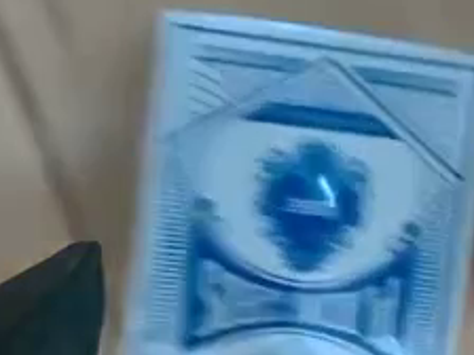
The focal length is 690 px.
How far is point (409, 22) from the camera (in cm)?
15.3
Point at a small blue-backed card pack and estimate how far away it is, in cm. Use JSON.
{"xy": [303, 282], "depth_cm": 13.0}
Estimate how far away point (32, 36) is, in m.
0.144
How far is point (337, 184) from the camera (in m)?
0.130
